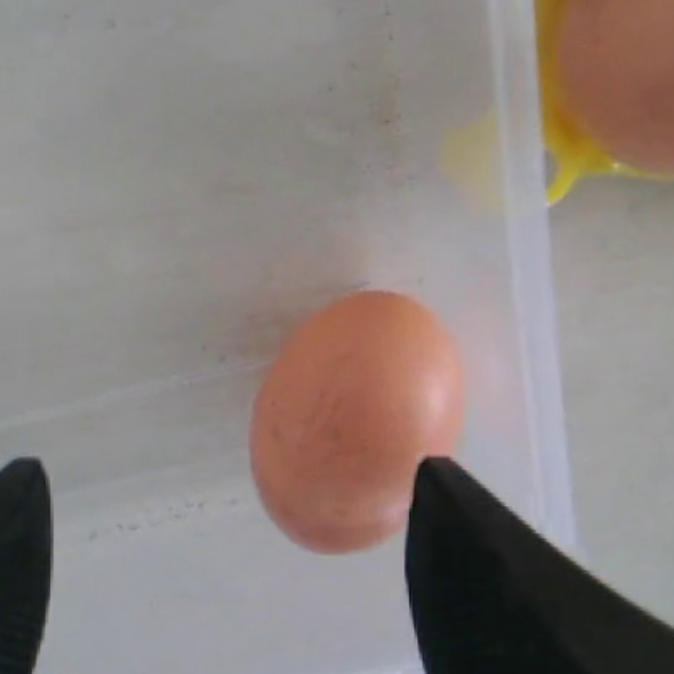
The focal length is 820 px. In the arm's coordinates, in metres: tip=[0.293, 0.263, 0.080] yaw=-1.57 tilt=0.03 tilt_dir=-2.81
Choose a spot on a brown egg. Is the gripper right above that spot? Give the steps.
Brown egg: at (362, 394)
Spot straight below the gripper: (229, 305)
Offset right in the image ~ 0.025 m
Offset up in the image ~ -0.003 m
Image right, in the arm's axes = (cos(yaw), sin(yaw)) = (cos(-1.57), sin(-1.57)) = (0.001, -1.000)
Image up, in the arm's axes = (-sin(yaw), cos(yaw)) = (1.000, 0.001)
Move = offset right * image right + offset up * image up = 0.025 * (0.001, -1.000) + (-0.003) * (1.000, 0.001) = (-0.003, -0.025) m
Goal = tip + move = (0.293, 0.263) + (-0.003, -0.025) = (0.290, 0.238) m
Length of the move = sqrt((-0.003)**2 + (-0.025)**2) = 0.025 m
Lined up (within 0.02 m)? 0.025 >= 0.02, so no
